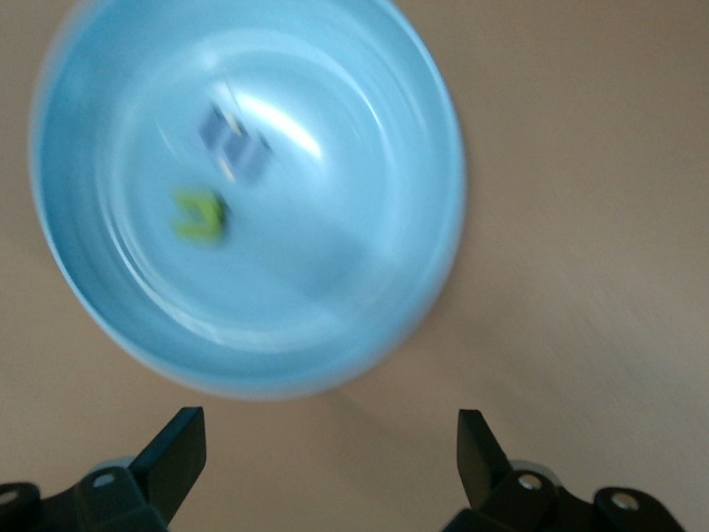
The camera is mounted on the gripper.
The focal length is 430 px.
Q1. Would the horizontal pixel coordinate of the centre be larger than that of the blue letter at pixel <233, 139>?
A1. yes

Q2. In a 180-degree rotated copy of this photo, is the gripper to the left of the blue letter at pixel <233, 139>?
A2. yes

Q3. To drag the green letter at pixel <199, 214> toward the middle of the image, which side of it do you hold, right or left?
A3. right

